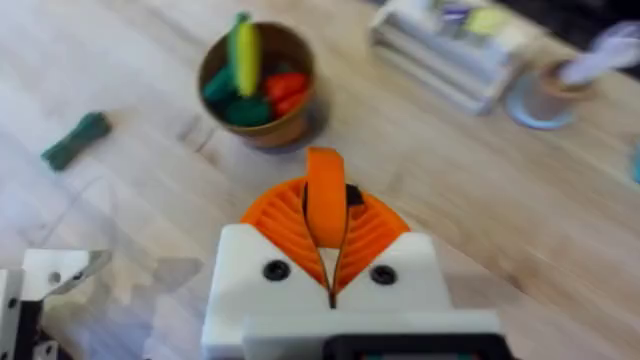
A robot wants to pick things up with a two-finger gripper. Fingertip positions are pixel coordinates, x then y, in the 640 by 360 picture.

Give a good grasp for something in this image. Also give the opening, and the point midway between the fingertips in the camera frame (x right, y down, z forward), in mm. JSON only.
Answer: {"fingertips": [[73, 124], [102, 150]], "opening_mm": 66, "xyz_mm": [-340, -53, 524]}

